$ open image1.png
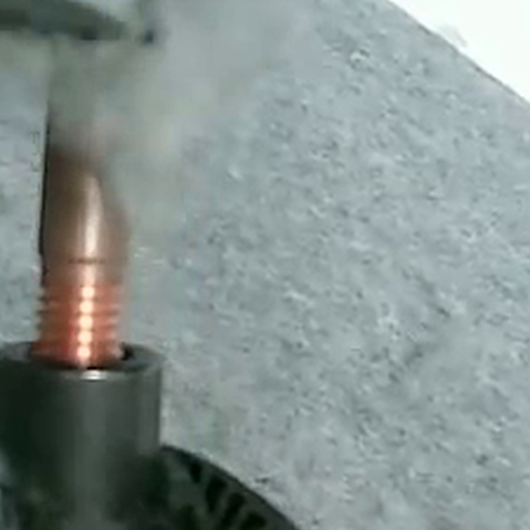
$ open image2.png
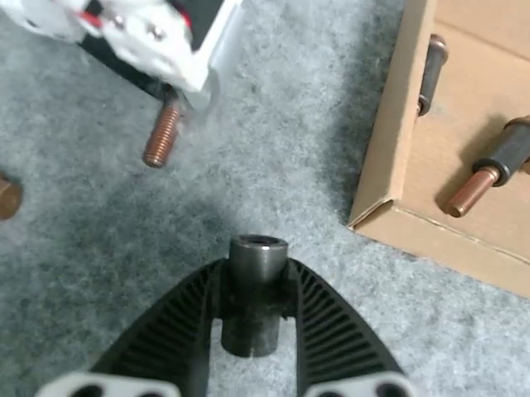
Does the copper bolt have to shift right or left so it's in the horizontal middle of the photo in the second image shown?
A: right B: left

B

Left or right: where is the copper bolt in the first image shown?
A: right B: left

B

